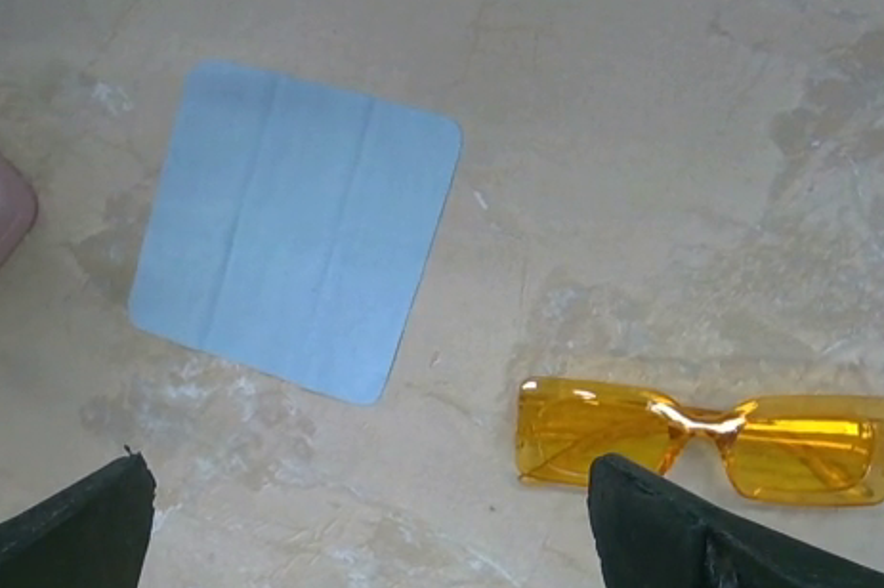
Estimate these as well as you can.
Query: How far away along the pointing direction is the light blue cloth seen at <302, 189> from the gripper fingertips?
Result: 0.213 m in the pointing direction.
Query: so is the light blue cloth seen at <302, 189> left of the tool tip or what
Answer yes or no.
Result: yes
